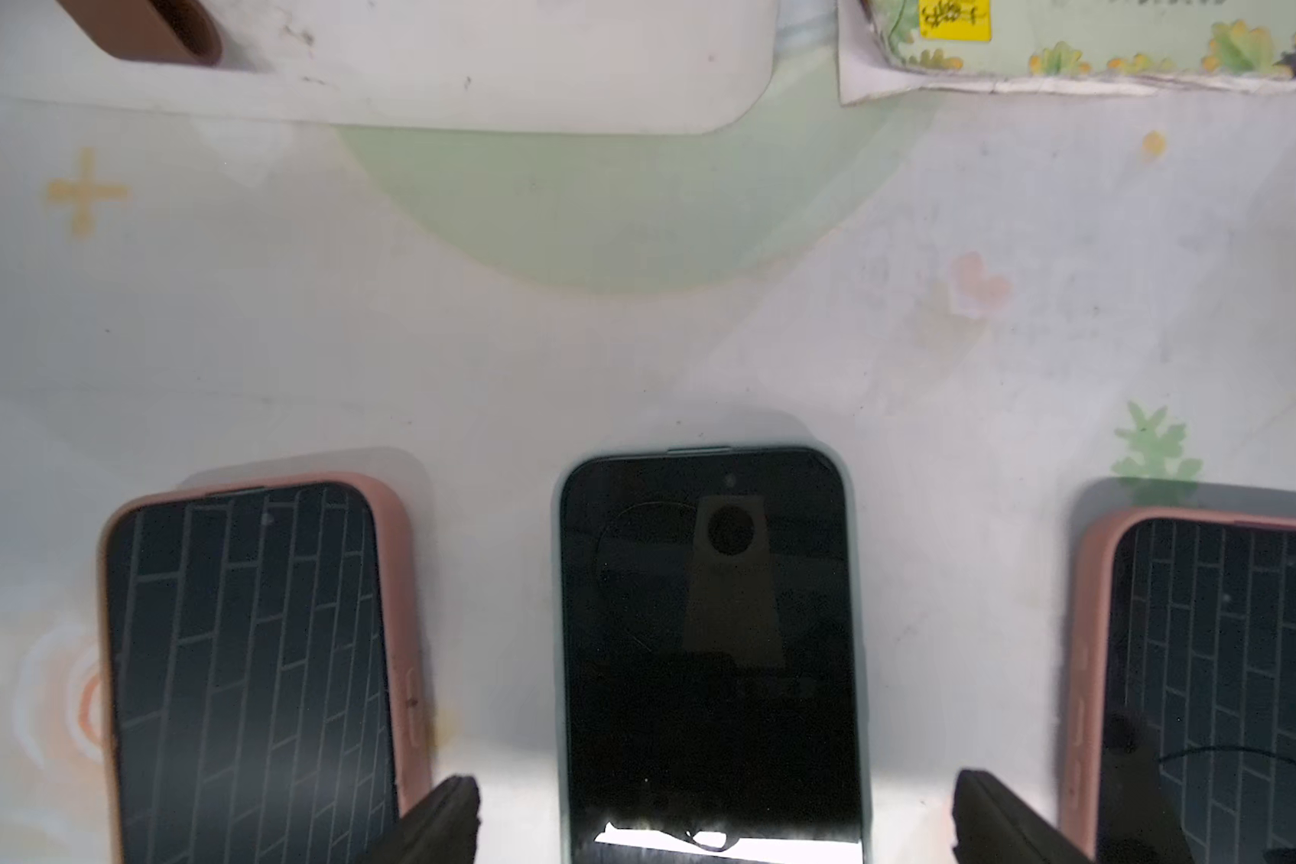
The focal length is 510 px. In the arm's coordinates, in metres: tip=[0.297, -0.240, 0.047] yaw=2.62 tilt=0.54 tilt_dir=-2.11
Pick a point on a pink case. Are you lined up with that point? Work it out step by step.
Pink case: at (393, 527)
Going straight down, the gripper lands at: (714, 725)
Offset right in the image ≈ -0.080 m
Offset up in the image ≈ 0.045 m
Image right, in the arm's axes = (cos(yaw), sin(yaw)) = (cos(2.62), sin(2.62)) = (-0.867, 0.498)
Image up, in the arm's axes = (-sin(yaw), cos(yaw)) = (-0.498, -0.867)
Move = offset right × image right + offset up × image up = -0.080 × (-0.867, 0.498) + 0.045 × (-0.498, -0.867) = (0.047, -0.079) m
New position = tip + move = (0.297, -0.240) + (0.047, -0.079) = (0.344, -0.319) m
Length of the move = √(0.047² + (-0.079)²) = 0.092 m
Lined up (within 0.02 m)? 0.092 ≥ 0.02, so no
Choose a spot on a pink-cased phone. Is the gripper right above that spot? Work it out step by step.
Pink-cased phone: at (1102, 540)
Going straight down, the gripper lands at: (714, 725)
Offset right in the image ≈ 0.095 m
Offset up in the image ≈ 0.042 m
Image right, in the arm's axes = (cos(yaw), sin(yaw)) = (cos(2.62), sin(2.62)) = (-0.867, 0.498)
Image up, in the arm's axes = (-sin(yaw), cos(yaw)) = (-0.498, -0.867)
Move = offset right × image right + offset up × image up = 0.095 × (-0.867, 0.498) + 0.042 × (-0.498, -0.867) = (-0.103, 0.011) m
New position = tip + move = (0.297, -0.240) + (-0.103, 0.011) = (0.194, -0.229) m
Length of the move = √((-0.103)² + 0.011²) = 0.104 m
Lined up (within 0.02 m)? 0.104 ≥ 0.02, so no
